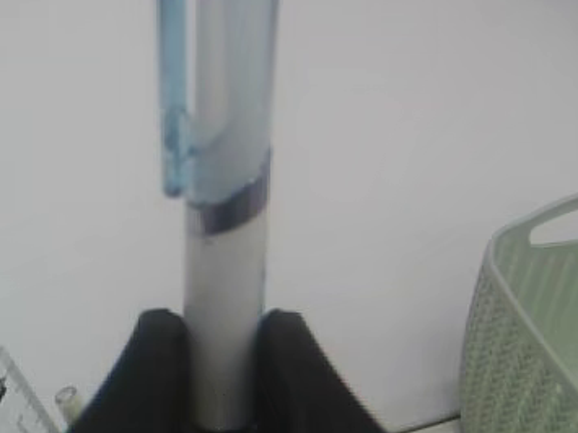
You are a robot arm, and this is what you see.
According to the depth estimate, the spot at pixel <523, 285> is 0.366 m from the camera.
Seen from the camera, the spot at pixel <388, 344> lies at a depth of 0.400 m.
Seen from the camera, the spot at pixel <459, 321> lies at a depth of 0.424 m.
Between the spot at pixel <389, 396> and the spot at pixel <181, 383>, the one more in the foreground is the spot at pixel <181, 383>.
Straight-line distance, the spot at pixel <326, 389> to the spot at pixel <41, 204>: 0.363 m.
